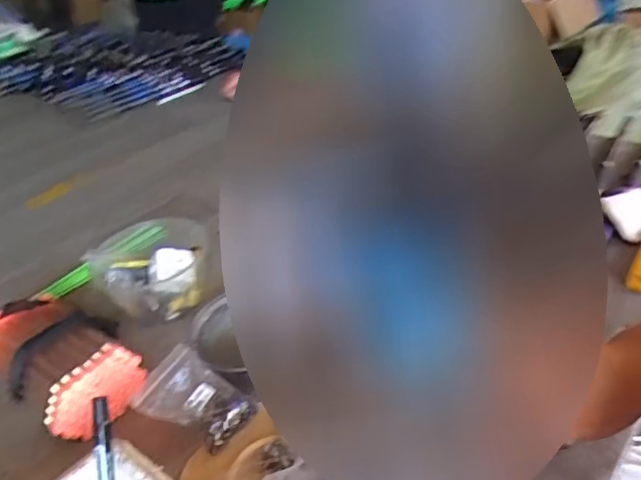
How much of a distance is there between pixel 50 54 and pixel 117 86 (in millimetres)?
700

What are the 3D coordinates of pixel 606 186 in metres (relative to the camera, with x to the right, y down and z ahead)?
(0.485, -0.090, 0.876)

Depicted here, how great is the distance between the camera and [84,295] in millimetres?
766

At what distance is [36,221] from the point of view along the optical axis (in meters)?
1.121

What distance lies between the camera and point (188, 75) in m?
1.680

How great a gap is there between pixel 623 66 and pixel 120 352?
258.0cm

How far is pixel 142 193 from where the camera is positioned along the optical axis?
105.4 centimetres

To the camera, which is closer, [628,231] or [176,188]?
[628,231]

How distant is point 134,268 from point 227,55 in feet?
4.412

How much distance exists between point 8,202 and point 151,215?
34.2 centimetres

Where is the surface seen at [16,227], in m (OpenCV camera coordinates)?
(-0.631, -0.025, 1.122)

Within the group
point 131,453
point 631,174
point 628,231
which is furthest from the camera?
point 631,174

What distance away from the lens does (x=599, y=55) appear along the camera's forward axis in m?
2.395

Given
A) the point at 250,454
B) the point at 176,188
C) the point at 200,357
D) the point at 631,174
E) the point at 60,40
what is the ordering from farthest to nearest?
the point at 60,40 > the point at 176,188 > the point at 631,174 > the point at 200,357 > the point at 250,454

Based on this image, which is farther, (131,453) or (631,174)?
(631,174)

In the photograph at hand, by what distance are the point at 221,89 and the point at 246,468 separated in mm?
1188

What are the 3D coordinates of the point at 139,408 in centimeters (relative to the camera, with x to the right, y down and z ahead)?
(-19.3, 18.0, 57.0)

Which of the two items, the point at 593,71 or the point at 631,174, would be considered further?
the point at 593,71

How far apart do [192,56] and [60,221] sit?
1091 mm

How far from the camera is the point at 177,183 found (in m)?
1.028

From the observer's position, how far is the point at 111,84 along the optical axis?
1.763 m

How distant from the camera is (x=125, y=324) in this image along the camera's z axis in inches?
29.37

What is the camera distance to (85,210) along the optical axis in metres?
1.093
